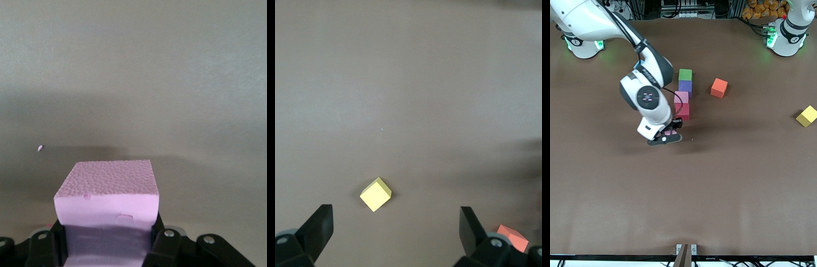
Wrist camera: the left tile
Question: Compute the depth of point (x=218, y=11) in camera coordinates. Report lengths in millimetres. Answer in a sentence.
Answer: Point (x=218, y=11) sits 203 millimetres from the camera.

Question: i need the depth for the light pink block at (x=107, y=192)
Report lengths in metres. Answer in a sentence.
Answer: In camera coordinates, the light pink block at (x=107, y=192) has a depth of 0.119 metres.

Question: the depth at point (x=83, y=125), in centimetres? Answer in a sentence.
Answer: Along the camera's viewing axis, point (x=83, y=125) is 23.1 centimetres out.

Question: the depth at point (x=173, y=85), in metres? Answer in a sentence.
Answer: Looking through the camera, point (x=173, y=85) is about 0.218 metres away.

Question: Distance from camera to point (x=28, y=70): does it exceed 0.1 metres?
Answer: yep

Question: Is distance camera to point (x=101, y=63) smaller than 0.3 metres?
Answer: yep

